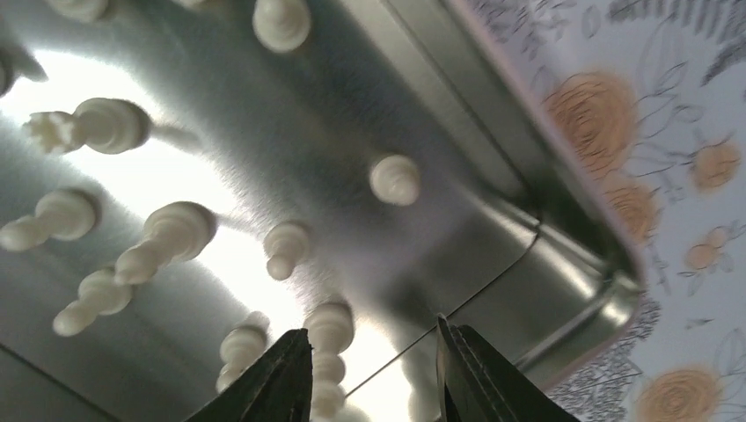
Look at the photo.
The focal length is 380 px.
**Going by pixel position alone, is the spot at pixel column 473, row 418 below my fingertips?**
Yes.

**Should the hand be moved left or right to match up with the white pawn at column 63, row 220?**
Left.

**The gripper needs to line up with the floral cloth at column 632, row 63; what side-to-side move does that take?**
Right by 0.087 m.

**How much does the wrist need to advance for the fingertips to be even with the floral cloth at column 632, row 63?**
0.072 m.

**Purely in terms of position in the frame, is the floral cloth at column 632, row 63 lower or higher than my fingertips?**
Higher.

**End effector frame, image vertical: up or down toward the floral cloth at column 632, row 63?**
Up.

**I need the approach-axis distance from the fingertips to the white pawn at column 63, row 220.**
0.029 m.

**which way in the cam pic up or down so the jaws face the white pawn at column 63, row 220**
Up.

